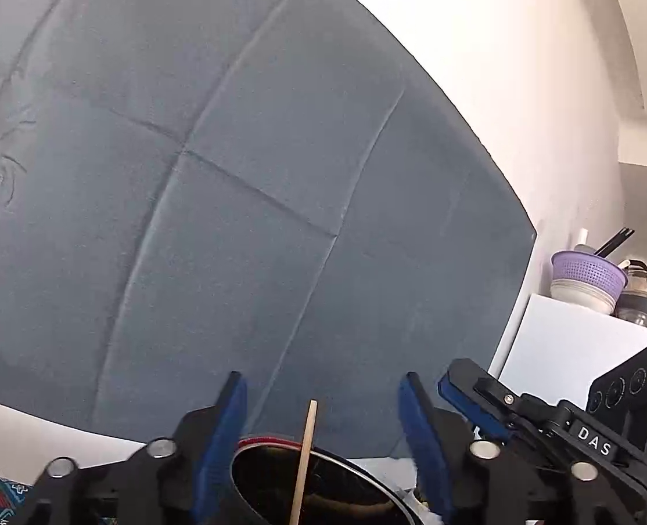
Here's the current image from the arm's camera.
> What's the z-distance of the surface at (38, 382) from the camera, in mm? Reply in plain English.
The surface at (38, 382) has a depth from the camera of 255 mm.
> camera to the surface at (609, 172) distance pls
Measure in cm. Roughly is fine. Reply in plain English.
The surface at (609, 172) lies at roughly 135 cm from the camera.
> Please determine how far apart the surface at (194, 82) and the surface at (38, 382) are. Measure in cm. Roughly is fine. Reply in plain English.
A string stretched from the surface at (194, 82) to the surface at (38, 382) would measure 33 cm.
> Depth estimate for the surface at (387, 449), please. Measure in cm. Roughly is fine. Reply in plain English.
The depth of the surface at (387, 449) is 60 cm.
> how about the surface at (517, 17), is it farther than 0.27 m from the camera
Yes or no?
yes
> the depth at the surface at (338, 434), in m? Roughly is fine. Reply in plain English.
The surface at (338, 434) lies at roughly 0.51 m from the camera.
